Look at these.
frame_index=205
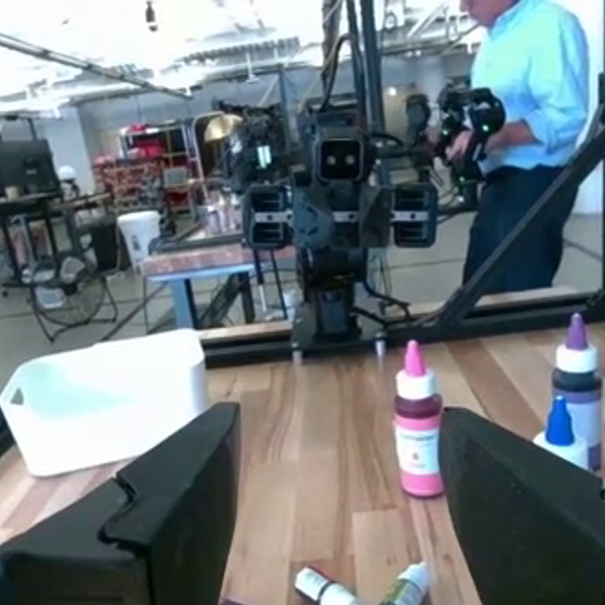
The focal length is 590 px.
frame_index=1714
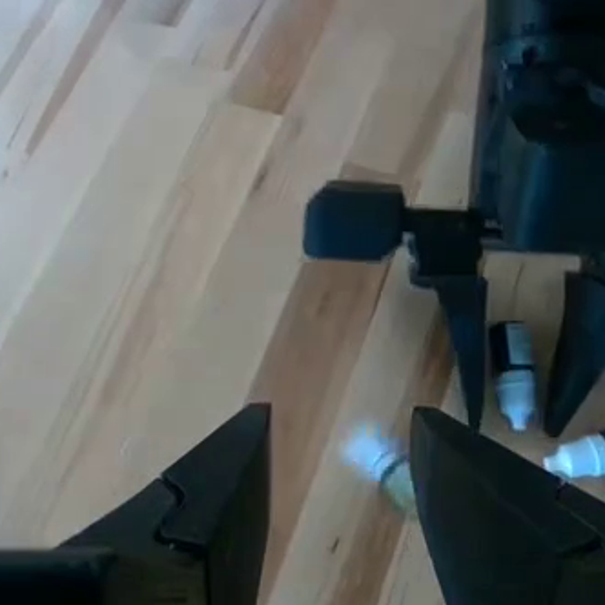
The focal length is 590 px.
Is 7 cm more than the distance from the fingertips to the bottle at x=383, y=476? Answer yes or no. no
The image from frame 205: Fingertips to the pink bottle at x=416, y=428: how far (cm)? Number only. 33.9
